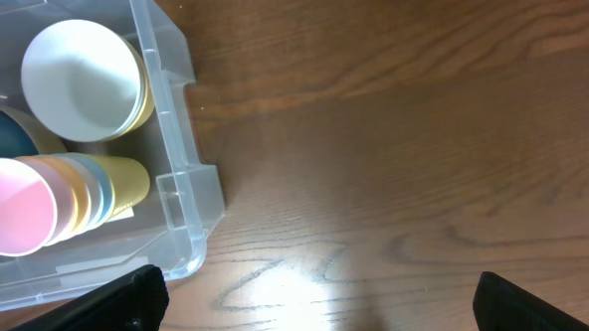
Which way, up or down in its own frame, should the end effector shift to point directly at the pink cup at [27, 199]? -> To aim directly at the pink cup at [27, 199], the end effector must shift, in its own frame, down.
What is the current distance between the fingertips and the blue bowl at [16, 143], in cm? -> About 36.8 cm from the blue bowl at [16, 143].
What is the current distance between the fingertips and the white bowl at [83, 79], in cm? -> About 37.7 cm from the white bowl at [83, 79].
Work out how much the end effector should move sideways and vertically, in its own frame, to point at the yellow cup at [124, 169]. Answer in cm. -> The alignment correction needed for the yellow cup at [124, 169] in the gripper's frame is 20.6 cm to the left and 6.4 cm down.
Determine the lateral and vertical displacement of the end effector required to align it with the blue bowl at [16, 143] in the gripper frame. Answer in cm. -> The sideways and vertical offset from the gripper's axis to the blue bowl at [16, 143] is 29.2 cm to the left and 2.8 cm down.
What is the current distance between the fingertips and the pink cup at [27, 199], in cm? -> About 26.3 cm from the pink cup at [27, 199].
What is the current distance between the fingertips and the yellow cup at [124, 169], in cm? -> About 32.6 cm from the yellow cup at [124, 169].
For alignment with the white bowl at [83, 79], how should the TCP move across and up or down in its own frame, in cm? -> You'd move 25.0 cm to the left and 2.5 cm up.
